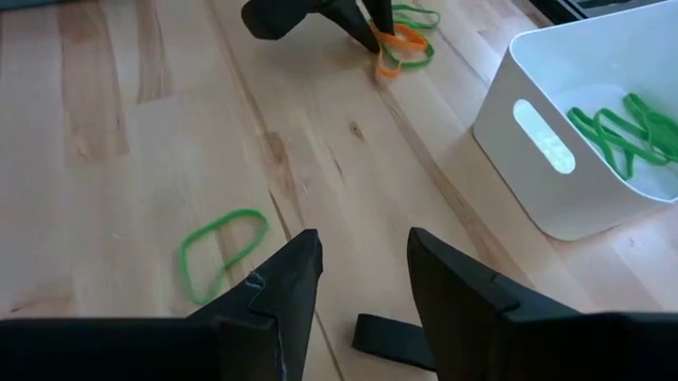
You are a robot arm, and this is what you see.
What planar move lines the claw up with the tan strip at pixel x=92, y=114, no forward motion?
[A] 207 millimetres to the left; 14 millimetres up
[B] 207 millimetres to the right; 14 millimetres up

[A]

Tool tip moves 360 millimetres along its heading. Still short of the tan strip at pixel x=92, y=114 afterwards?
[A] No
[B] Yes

[A]

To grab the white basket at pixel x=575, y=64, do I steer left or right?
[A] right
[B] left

[A]

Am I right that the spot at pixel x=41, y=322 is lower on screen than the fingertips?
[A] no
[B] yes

[B]

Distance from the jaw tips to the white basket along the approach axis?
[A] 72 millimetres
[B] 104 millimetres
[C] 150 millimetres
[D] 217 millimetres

[D]

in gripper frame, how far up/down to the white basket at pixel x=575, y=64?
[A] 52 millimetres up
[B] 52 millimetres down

[A]

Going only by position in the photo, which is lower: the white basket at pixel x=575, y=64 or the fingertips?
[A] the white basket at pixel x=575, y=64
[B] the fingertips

[B]

